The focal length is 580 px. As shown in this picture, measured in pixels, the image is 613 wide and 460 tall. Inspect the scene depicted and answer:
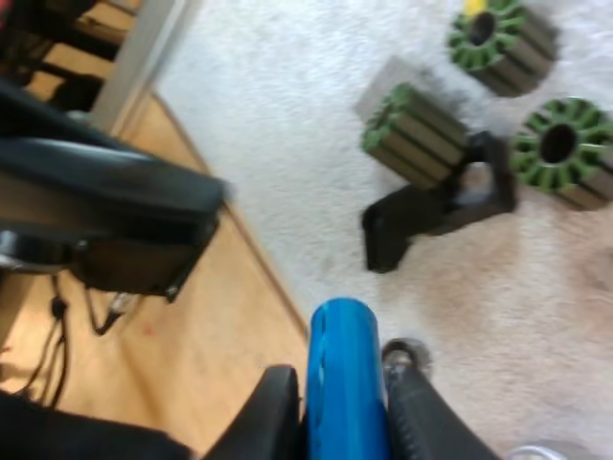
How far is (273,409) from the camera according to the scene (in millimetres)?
90

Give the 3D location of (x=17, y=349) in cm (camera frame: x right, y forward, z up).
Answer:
(-37.9, 75.4, -14.1)

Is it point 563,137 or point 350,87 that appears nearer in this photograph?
point 563,137

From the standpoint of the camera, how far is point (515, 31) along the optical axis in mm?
266

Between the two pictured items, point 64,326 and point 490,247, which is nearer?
point 490,247

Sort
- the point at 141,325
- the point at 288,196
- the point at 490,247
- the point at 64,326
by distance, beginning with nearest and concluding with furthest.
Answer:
1. the point at 490,247
2. the point at 288,196
3. the point at 141,325
4. the point at 64,326

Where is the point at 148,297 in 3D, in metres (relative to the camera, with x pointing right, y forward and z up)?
(-0.153, 0.543, -0.054)

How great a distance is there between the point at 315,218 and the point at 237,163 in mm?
112

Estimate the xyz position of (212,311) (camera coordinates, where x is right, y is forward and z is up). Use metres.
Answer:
(-0.081, 0.465, -0.058)

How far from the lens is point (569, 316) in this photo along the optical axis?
263 millimetres

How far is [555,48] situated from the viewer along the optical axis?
11.23 inches

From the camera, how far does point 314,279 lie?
38.5 cm

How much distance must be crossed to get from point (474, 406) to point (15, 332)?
0.673 m

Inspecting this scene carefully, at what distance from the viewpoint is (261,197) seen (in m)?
0.442

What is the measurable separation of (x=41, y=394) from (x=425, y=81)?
578 mm

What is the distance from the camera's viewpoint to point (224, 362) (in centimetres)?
44.2

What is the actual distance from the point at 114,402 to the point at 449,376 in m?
0.369

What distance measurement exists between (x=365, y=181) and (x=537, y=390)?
16.0cm

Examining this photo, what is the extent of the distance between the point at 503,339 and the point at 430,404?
20.6 cm

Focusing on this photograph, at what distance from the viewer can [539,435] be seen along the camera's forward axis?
0.263 meters

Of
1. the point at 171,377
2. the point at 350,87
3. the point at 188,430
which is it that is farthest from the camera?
the point at 171,377

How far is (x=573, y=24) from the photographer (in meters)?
0.285

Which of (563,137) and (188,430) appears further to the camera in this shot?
(188,430)
